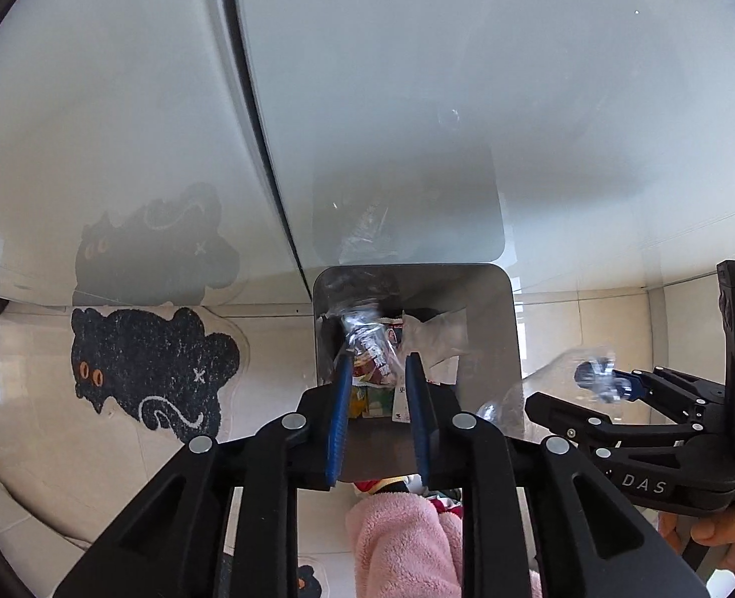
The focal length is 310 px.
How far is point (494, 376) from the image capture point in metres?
0.303

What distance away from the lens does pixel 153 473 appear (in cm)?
52.6

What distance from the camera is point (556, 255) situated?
285mm

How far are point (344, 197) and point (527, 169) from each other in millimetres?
89

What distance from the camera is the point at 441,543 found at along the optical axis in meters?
0.408

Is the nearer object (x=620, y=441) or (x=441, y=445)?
(x=441, y=445)

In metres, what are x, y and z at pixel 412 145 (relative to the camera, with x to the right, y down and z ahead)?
(0.016, -0.057, 0.103)

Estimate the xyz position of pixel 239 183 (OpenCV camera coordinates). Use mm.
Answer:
(-58, -51, 122)

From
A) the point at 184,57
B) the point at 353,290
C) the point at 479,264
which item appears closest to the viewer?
the point at 184,57

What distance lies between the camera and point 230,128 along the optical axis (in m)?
0.084

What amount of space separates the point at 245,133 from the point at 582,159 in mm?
137

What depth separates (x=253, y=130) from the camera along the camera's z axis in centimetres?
8.7

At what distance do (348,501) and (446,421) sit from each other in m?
0.662

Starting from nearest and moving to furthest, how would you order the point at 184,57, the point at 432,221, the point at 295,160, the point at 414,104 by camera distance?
the point at 184,57
the point at 414,104
the point at 295,160
the point at 432,221

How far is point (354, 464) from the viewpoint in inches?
10.56

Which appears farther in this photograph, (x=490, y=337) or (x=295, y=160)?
(x=490, y=337)

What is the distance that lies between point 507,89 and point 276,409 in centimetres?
64.3

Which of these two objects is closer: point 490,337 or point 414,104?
point 414,104

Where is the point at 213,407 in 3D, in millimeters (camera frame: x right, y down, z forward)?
(-330, 233, 574)

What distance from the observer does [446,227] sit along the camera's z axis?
0.195 m

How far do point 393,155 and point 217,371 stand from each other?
0.613m

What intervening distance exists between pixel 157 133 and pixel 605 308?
1.042 m

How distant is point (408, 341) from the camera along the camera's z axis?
39.1 centimetres
